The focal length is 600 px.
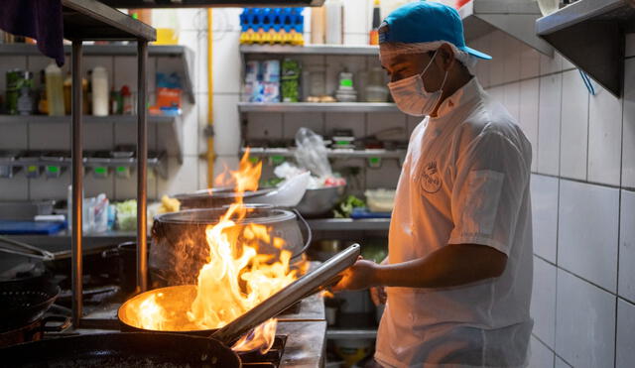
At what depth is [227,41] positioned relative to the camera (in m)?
4.23

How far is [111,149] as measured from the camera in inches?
164

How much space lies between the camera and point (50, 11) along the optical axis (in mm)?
1117

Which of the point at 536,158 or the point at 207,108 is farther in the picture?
the point at 207,108

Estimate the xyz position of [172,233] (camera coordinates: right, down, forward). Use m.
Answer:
(-0.39, 0.13, 1.62)

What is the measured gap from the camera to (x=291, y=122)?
14.0 feet

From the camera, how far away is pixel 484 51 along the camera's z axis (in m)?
3.17

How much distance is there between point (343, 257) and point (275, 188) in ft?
6.25

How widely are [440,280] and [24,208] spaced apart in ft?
11.1

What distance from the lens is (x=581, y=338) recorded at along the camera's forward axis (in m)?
2.10

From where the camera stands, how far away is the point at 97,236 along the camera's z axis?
3.60 metres

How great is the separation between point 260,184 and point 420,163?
239 centimetres

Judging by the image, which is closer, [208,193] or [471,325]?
[471,325]

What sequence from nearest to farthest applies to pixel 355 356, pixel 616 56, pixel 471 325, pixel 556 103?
pixel 471 325, pixel 616 56, pixel 556 103, pixel 355 356

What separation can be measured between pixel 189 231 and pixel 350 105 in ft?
8.02

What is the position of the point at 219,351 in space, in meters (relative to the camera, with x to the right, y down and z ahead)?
(-0.17, 0.29, 1.05)

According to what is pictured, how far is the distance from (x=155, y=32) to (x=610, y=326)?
65.3 inches

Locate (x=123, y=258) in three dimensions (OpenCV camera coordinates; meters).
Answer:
(-0.60, 0.23, 1.86)

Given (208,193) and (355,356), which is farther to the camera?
(355,356)

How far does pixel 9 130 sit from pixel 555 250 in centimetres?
360

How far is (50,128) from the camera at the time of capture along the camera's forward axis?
4152 mm

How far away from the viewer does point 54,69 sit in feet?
12.7

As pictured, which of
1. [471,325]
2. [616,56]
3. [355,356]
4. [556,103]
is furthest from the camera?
[355,356]
